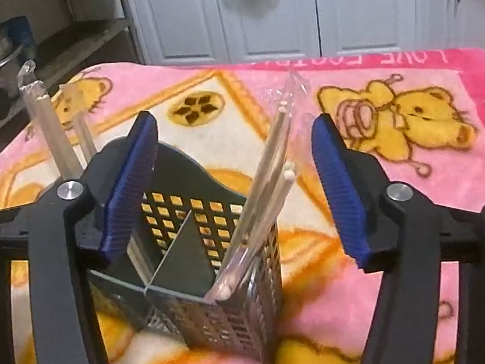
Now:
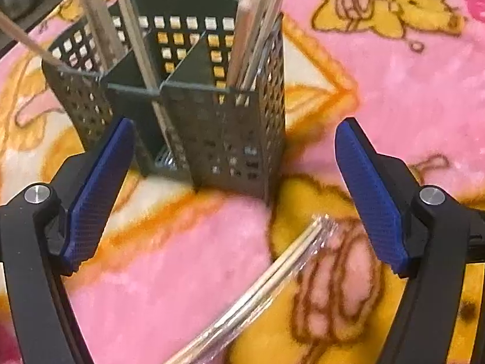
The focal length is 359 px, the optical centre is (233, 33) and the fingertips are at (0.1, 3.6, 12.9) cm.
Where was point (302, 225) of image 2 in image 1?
out of view
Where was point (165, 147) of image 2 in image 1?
[155, 312]
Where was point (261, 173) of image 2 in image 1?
[255, 344]
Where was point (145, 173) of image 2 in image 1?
[137, 328]
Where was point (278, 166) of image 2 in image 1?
[273, 330]
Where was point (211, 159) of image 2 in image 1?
[203, 332]
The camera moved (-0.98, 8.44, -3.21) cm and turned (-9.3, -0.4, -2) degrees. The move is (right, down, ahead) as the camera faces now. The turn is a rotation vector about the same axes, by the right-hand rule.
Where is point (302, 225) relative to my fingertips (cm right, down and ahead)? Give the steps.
Same point in image 1: out of view, so can't triangulate
Depth ≈ 22.5 cm
Right of the camera ≈ 4.9 cm
Down from the camera ≈ 13.6 cm
From the fingertips = (right, down, depth) - fingertips = (4.9, 13.6, 22.5) - (0.1, 3.6, 12.9) = (4.8, 10.0, 9.6) cm
Is that point where the fingertips would close? no
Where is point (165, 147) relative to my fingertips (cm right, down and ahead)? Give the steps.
Same point in image 1: (155, 312)
Lens distortion: too large to triangulate
Depth ≈ 27.8 cm
Right of the camera ≈ -5.6 cm
Down from the camera ≈ 9.3 cm
From the fingertips = (right, down, depth) - fingertips = (-5.6, 9.3, 27.8) - (0.1, 3.6, 12.9) = (-5.7, 5.7, 14.9) cm
Is that point where the fingertips would close? no
